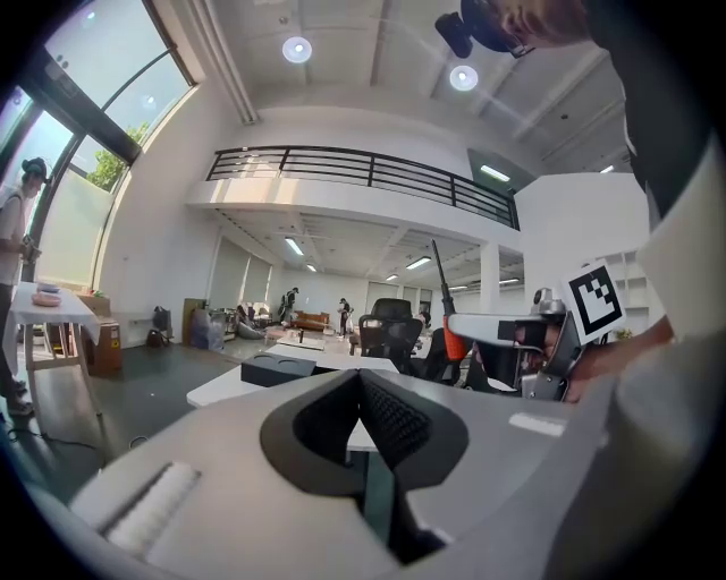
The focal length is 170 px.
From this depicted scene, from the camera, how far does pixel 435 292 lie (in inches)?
225.35

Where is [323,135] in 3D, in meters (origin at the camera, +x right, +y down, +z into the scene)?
(-0.735, -3.048, 2.722)

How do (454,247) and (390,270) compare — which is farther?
(390,270)

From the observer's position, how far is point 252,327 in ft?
15.856

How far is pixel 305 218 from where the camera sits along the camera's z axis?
124.96 inches

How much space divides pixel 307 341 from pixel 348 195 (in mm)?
2256

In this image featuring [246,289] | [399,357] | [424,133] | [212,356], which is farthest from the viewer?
[246,289]

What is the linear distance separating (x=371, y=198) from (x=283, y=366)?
248.7 centimetres

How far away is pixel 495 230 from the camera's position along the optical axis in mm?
2656

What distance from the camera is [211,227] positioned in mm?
2892

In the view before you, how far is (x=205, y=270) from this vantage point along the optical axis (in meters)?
2.984

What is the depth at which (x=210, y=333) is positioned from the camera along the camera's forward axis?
9.103 ft

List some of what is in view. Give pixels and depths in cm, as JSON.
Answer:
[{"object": "screwdriver", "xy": [454, 343], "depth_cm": 18.0}, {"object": "pale tabletop", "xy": [228, 389], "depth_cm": 42.7}, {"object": "container", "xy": [278, 368], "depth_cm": 53.4}]

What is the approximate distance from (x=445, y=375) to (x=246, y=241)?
5.451 metres

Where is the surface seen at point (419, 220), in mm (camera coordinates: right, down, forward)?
(902, -1035, 2469)

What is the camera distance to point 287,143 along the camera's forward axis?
2616 mm

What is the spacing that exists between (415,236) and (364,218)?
1.460m

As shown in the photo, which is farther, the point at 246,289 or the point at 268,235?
the point at 246,289
